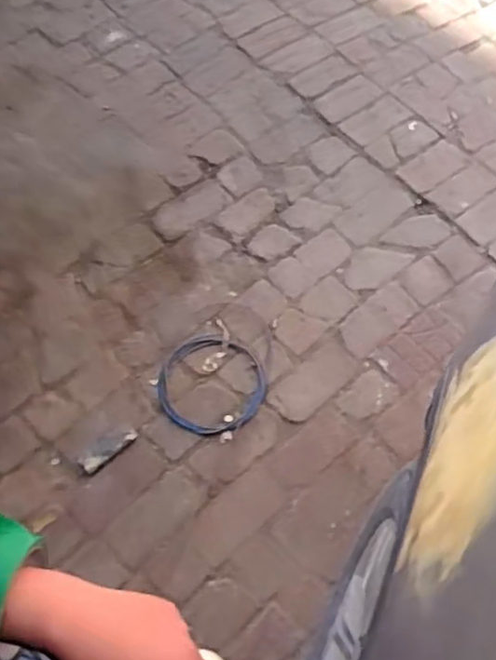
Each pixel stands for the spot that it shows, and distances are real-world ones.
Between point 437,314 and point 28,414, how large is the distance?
3.346 ft

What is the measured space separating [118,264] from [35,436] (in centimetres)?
48.8

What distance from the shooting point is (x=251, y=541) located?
1.469 meters

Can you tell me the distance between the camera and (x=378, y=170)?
1.919 m

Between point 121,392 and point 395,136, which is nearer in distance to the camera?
point 121,392

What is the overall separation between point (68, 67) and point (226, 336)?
41.33 inches

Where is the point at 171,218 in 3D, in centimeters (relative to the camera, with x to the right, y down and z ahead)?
(-20.5, -29.8, 182.0)

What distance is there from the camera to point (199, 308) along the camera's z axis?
1714mm

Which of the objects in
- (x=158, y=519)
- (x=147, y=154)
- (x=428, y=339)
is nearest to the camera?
(x=158, y=519)

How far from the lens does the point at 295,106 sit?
2.010 metres

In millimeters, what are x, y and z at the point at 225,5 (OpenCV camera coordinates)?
(-72, -1032, 2153)

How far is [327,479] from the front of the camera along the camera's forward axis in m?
1.523

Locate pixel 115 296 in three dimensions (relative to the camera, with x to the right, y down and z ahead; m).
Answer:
(-0.333, -0.084, 1.719)

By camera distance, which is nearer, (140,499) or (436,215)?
(140,499)

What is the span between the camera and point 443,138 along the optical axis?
1.986 m

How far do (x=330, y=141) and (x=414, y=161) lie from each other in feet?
0.812

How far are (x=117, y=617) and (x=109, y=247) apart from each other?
148.3 cm

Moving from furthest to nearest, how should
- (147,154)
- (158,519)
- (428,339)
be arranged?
(147,154)
(428,339)
(158,519)

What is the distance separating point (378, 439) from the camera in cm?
156.5

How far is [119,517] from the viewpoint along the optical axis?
4.848ft

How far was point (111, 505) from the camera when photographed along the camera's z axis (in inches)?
58.63

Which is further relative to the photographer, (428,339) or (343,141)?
(343,141)

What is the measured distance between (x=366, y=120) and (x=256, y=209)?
467 millimetres
